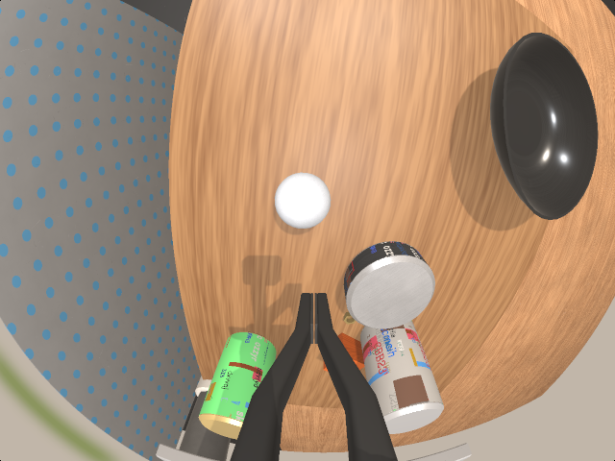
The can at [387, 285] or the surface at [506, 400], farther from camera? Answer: the surface at [506, 400]
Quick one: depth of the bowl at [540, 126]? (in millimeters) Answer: 149 mm
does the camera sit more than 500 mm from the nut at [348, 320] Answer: no
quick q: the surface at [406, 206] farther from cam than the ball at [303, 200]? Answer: yes
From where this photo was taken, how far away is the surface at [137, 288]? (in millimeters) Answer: 478 mm
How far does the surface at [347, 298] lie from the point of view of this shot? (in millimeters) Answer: 201 mm
